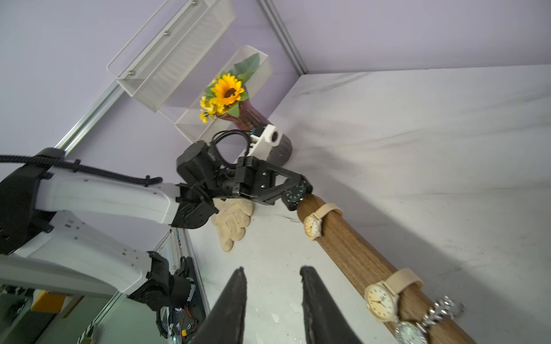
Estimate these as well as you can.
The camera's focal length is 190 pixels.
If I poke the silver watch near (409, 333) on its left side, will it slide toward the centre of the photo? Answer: no
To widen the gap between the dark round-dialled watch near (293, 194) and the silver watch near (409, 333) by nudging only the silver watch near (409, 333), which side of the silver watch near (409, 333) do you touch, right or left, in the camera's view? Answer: left
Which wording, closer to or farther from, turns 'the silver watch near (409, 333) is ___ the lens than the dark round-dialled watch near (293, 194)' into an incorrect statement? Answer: farther from
